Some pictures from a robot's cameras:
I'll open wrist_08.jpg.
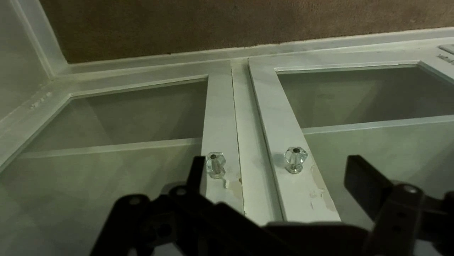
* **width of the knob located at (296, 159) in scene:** 2.7 centimeters
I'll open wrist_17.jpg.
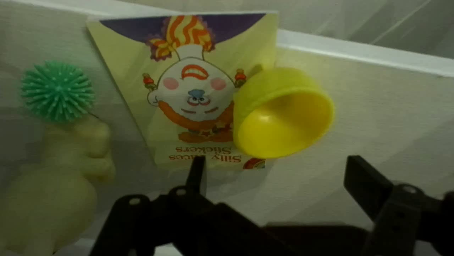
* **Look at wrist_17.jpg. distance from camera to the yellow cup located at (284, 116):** 17.1 centimeters
